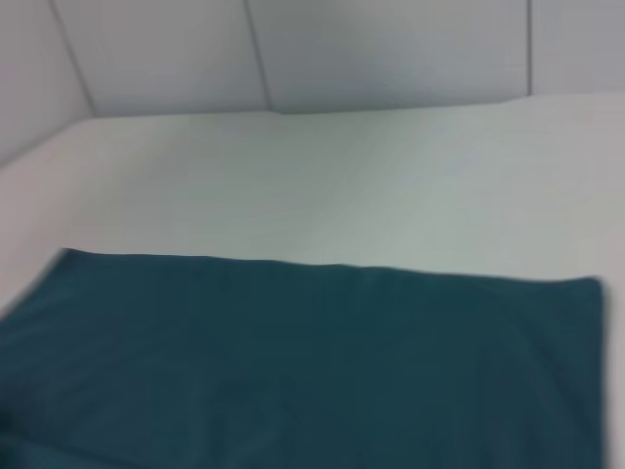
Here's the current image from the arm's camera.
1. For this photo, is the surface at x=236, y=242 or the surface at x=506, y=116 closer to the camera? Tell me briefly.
Looks like the surface at x=236, y=242.
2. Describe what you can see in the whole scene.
A dark teal piece of fabric lies spread out on a white surface, filling much of the lower part of the view. Behind the surface are pale grey panels separated by thin dark vertical lines. The picture is somewhat blurry, and no other objects stand out.
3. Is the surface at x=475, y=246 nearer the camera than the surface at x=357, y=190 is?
Yes.
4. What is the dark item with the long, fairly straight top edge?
A piece of cloth, possibly a garment
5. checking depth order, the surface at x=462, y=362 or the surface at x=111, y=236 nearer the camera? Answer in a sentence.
Pretty sure it's the surface at x=462, y=362.
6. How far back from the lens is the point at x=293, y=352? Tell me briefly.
Somewhere near 438 mm.
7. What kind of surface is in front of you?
It is a plain, white, flat surface that looks like a tabletop.
